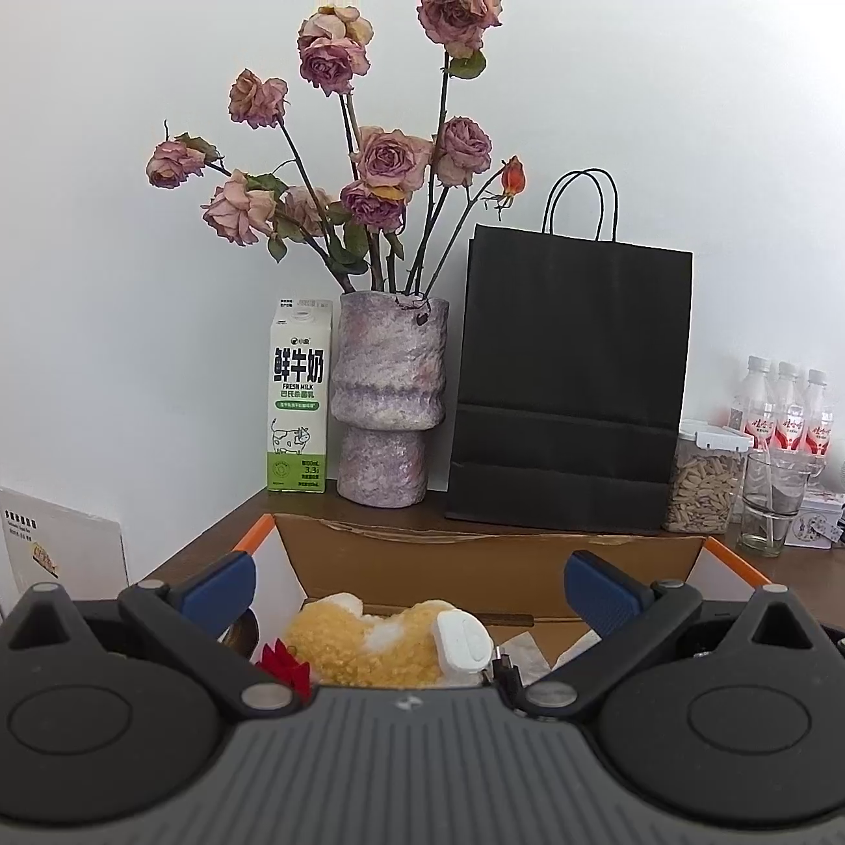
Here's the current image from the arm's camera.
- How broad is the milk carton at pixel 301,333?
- About 70 millimetres
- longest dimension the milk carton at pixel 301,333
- About 233 millimetres
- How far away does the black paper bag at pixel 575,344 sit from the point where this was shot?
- About 496 millimetres
